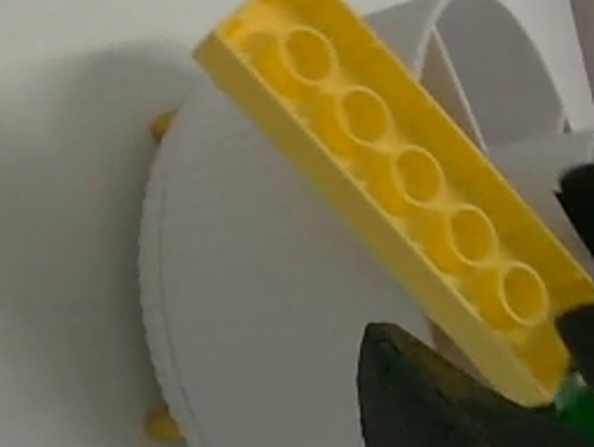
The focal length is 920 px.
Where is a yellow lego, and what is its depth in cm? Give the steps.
Pixel: (298, 57)
Opposite edges: (246, 4), (567, 357)
Apparent span = √((567 - 246)² + (357 - 4)²) = 477 px
Physical span ≈ 9.3 cm
Distance = focal length · physical span / apparent span = 920 · 9.3 / 477 = 17.9 cm
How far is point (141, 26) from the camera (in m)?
0.28
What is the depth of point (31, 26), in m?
0.24
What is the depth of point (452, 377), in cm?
11.5
